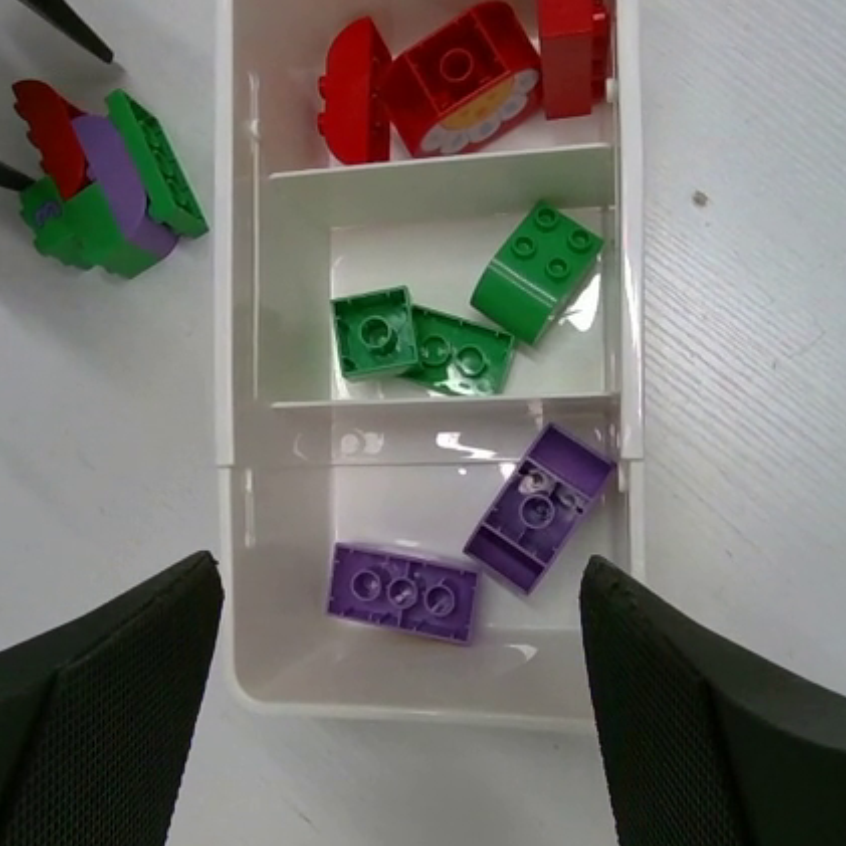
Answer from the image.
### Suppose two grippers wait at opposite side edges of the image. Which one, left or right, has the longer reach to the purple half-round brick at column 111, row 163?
right

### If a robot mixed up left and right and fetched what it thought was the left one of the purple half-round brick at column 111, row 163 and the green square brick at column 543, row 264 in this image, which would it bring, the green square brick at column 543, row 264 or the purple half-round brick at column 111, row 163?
the green square brick

